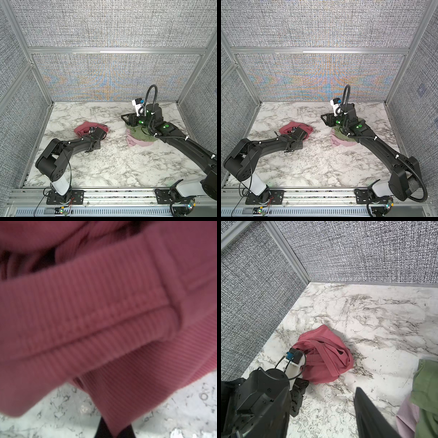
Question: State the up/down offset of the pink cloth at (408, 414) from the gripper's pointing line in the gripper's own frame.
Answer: down 6.2 inches

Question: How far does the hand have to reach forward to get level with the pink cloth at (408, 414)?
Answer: approximately 2.8 inches

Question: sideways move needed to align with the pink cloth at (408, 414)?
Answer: right 6.4 inches

